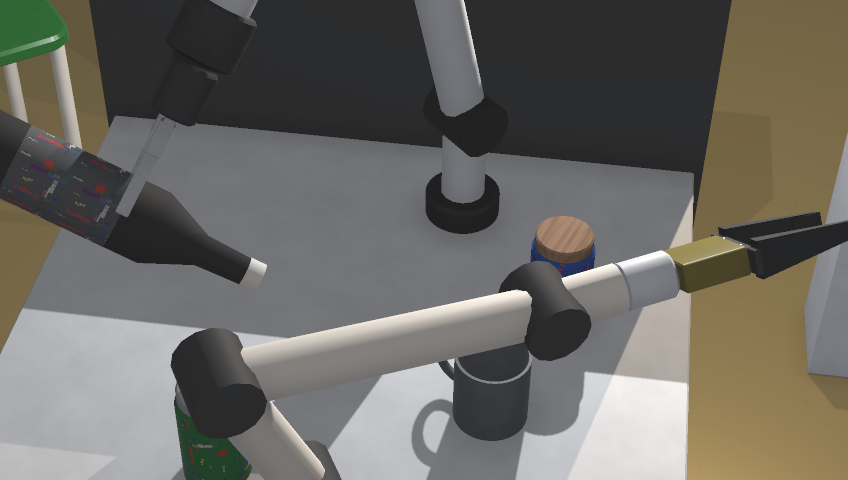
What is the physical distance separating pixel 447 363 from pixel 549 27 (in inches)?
16.90

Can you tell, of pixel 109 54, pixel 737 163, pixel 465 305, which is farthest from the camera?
pixel 737 163

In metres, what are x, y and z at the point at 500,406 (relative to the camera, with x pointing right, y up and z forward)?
(0.076, -0.165, 1.534)

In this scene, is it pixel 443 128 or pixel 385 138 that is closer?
pixel 443 128

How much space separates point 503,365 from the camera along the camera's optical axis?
62.89 inches

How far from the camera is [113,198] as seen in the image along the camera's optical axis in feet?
4.793

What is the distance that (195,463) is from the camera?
4.859 feet

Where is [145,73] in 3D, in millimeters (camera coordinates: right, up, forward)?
(-343, 205, 1912)

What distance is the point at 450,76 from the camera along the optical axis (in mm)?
1657

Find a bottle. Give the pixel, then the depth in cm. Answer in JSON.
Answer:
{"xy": [94, 201], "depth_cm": 145.6}

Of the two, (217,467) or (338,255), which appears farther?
(338,255)

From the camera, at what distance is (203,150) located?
1913mm

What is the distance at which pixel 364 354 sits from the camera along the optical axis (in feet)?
4.058

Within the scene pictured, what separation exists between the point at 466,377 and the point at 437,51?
352 mm

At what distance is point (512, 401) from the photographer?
5.038 feet

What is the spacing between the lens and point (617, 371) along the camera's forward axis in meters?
1.642

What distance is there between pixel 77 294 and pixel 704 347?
144.7 cm

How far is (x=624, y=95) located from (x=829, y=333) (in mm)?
1067
